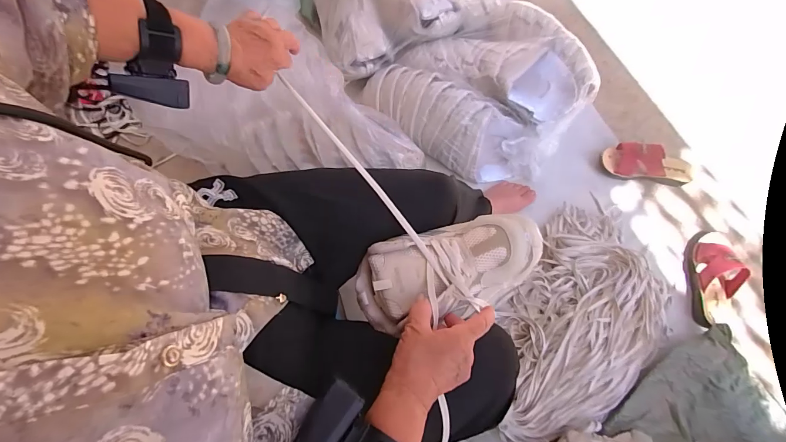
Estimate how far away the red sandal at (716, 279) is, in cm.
81.6
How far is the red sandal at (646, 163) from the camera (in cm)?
89.8
